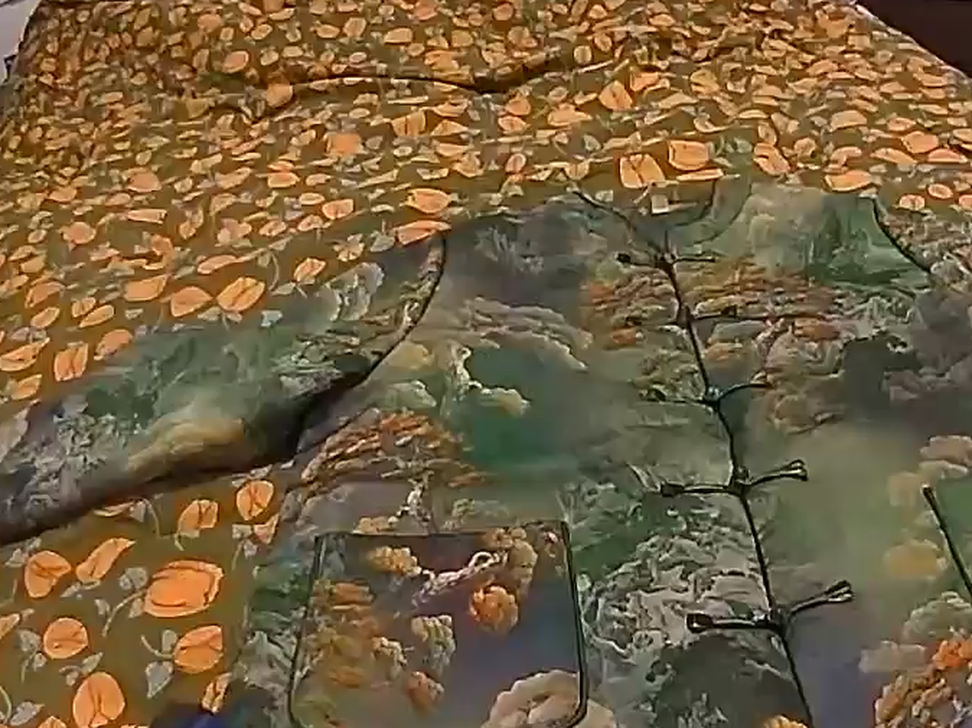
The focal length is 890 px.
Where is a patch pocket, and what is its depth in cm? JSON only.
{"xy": [440, 643], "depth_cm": 43.1}
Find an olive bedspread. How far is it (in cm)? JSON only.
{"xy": [224, 123], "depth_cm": 122.2}
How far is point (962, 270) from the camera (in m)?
0.661
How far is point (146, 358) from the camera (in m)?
0.627
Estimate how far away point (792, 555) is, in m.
0.461
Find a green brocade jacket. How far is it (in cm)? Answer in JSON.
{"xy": [672, 532], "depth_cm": 48.2}
